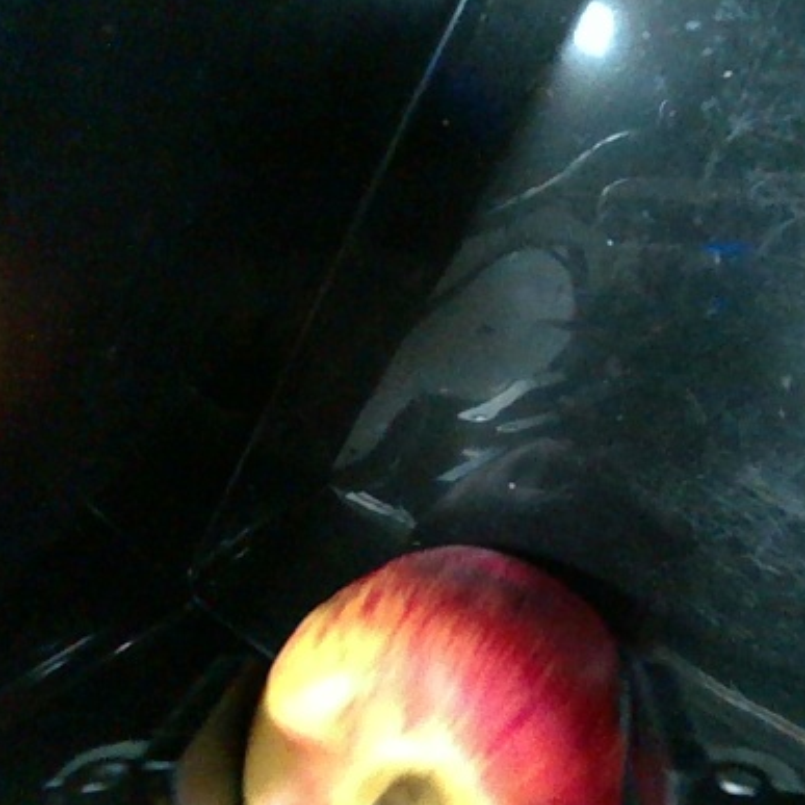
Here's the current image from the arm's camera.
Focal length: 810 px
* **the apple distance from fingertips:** 1.3 inches
